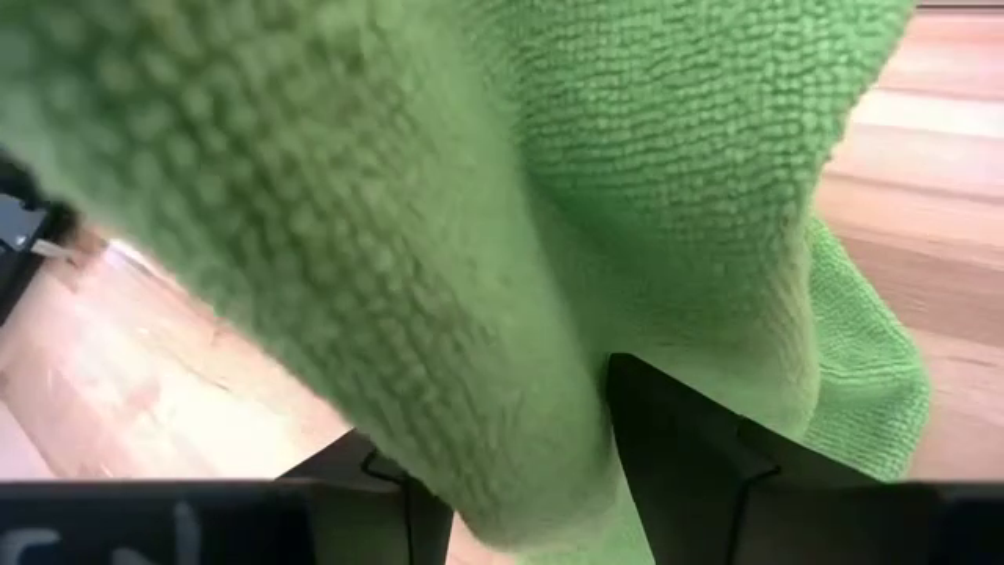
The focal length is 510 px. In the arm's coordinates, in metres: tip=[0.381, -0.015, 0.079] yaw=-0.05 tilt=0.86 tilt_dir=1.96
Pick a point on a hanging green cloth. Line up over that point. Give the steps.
Hanging green cloth: pixel (518, 283)
Going straight down, the gripper lands at: (545, 371)
Gap right in the picture ~ 0.010 m (measured in the arm's xy plane; from this camera angle, the point appears left of the landing spot)
Gap up in the picture ~ 0.004 m
Picture right, in the arm's axes = (cos(yaw), sin(yaw)) = (cos(-0.05), sin(-0.05)) = (0.999, -0.050)
Picture up, in the arm's axes = (-sin(yaw), cos(yaw)) = (0.050, 0.999)
Move = gap right * picture right + gap up * picture up = 0.010 * (0.999, -0.050) + 0.004 * (0.050, 0.999) = (0.010, 0.003) m
New position = tip + move = (0.381, -0.015) + (0.010, 0.003) = (0.391, -0.012) m
Distance to move = sqrt(0.010**2 + 0.003**2) = 0.010 m
Lined up before the move (within 0.02 m)? 0.010 < 0.02, so yes
